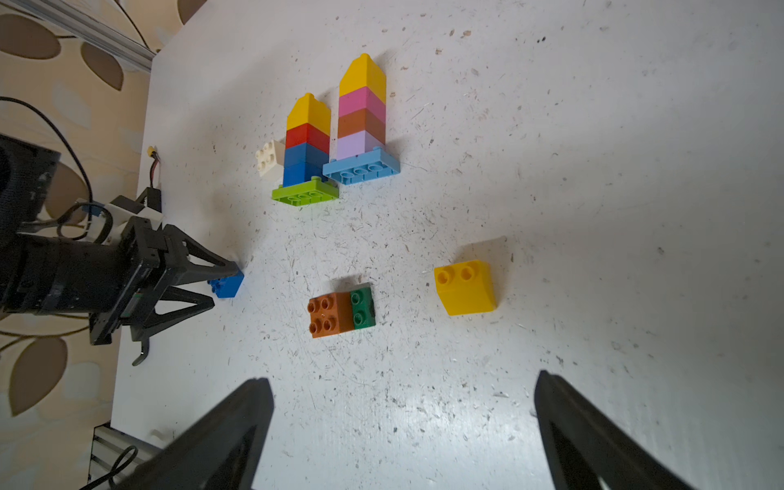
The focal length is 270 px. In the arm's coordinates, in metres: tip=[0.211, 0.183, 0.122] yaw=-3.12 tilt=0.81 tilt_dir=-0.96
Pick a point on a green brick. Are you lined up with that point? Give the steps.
Green brick: at (363, 308)
Spot straight below the gripper: (483, 345)
Error right in the image ≈ -0.099 m
Error up in the image ≈ 0.020 m
Image right, in the arm's axes = (cos(yaw), sin(yaw)) = (cos(-3.12), sin(-3.12)) = (-1.000, -0.022)
Image up, in the arm's axes = (-sin(yaw), cos(yaw)) = (0.022, -1.000)
Move = error right · image right + error up · image up = -0.099 · (-1.000, -0.022) + 0.020 · (0.022, -1.000) = (0.099, -0.018) m
Goal = tip + move = (0.211, 0.183) + (0.099, -0.018) = (0.310, 0.165) m
Distance to move = √(0.099² + (-0.018)²) = 0.101 m
Lined up (within 0.02 m)? 0.101 ≥ 0.02, so no
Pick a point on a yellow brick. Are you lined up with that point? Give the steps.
Yellow brick: at (464, 281)
Spot straight below the gripper: (483, 345)
Error right in the image ≈ -0.003 m
Error up in the image ≈ 0.040 m
Image right, in the arm's axes = (cos(yaw), sin(yaw)) = (cos(-3.12), sin(-3.12)) = (-1.000, -0.022)
Image up, in the arm's axes = (-sin(yaw), cos(yaw)) = (0.022, -1.000)
Move = error right · image right + error up · image up = -0.003 · (-1.000, -0.022) + 0.040 · (0.022, -1.000) = (0.004, -0.040) m
Goal = tip + move = (0.211, 0.183) + (0.004, -0.040) = (0.215, 0.143) m
Distance to move = √(0.004² + (-0.040)²) = 0.040 m
Lined up (within 0.02 m)? 0.040 ≥ 0.02, so no
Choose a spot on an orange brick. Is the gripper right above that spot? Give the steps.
Orange brick: at (330, 313)
Spot straight below the gripper: (483, 345)
Error right in the image ≈ -0.119 m
Error up in the image ≈ 0.017 m
Image right, in the arm's axes = (cos(yaw), sin(yaw)) = (cos(-3.12), sin(-3.12)) = (-1.000, -0.022)
Image up, in the arm's axes = (-sin(yaw), cos(yaw)) = (0.022, -1.000)
Move = error right · image right + error up · image up = -0.119 · (-1.000, -0.022) + 0.017 · (0.022, -1.000) = (0.119, -0.014) m
Goal = tip + move = (0.211, 0.183) + (0.119, -0.014) = (0.330, 0.169) m
Distance to move = √(0.119² + (-0.014)²) = 0.120 m
Lined up (within 0.02 m)? 0.120 ≥ 0.02, so no
